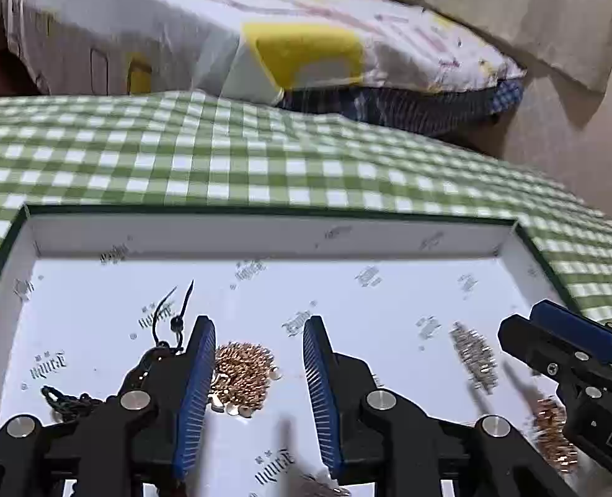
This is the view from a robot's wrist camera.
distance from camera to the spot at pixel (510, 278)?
It's about 26.5 cm away.
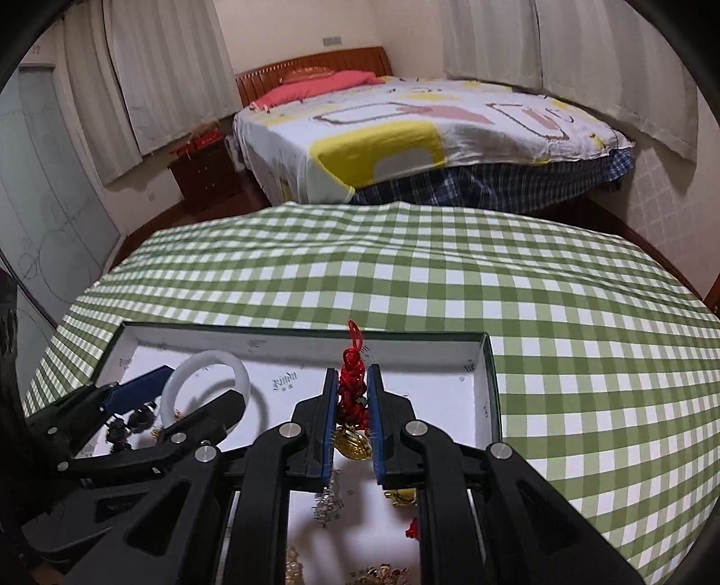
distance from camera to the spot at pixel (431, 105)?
It's about 51.7 cm away.
